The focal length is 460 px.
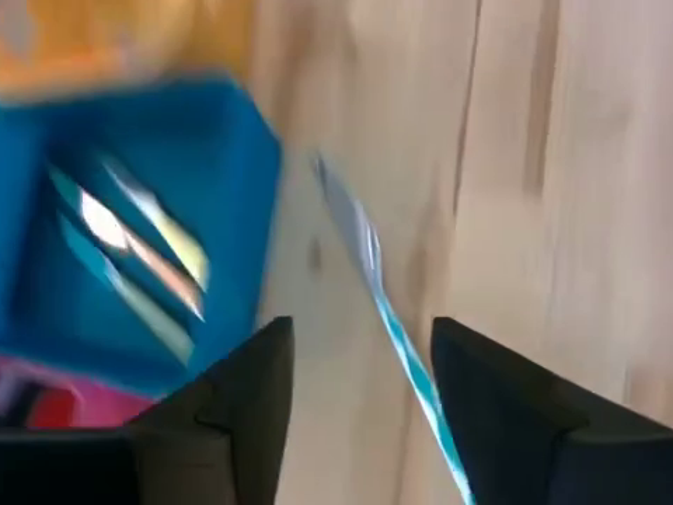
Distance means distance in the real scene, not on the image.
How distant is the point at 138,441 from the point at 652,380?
248 mm

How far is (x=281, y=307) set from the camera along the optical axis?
298mm

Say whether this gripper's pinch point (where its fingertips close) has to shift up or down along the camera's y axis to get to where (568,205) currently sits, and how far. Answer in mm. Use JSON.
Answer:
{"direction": "up", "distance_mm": 45}

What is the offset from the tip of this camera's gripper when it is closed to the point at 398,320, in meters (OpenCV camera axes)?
(0.030, 0.020, 0.157)

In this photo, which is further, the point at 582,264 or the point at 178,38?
the point at 178,38

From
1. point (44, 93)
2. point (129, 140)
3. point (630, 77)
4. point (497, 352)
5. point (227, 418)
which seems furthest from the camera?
point (129, 140)

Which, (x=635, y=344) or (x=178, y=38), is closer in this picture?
(x=635, y=344)

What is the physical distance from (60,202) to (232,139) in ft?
0.641

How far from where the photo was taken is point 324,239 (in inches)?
11.63

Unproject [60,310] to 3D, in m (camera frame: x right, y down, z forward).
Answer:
(-0.232, 0.049, 0.372)

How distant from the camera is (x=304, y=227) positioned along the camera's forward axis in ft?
0.993

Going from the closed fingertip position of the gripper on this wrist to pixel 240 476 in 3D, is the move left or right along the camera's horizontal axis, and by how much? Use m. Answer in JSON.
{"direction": "left", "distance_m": 0.020}

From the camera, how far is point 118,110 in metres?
0.314

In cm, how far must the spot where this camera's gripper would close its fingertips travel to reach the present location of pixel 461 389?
2.9

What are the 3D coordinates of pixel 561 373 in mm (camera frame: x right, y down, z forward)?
(113, 61, 230)

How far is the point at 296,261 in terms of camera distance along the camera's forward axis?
30.0cm

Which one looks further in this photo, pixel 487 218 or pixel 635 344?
pixel 487 218

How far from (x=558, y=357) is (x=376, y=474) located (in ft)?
0.385

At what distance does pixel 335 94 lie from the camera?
314 mm

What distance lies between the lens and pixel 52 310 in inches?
14.78

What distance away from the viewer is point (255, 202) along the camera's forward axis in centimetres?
27.4

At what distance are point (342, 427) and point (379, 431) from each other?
0.022 m

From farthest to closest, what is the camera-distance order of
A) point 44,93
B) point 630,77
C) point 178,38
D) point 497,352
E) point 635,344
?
point 44,93 → point 178,38 → point 630,77 → point 635,344 → point 497,352

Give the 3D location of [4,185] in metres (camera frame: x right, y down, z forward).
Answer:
(-0.276, -0.055, 0.366)

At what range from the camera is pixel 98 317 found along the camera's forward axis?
0.354 m

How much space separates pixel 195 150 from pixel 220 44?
8.1 centimetres
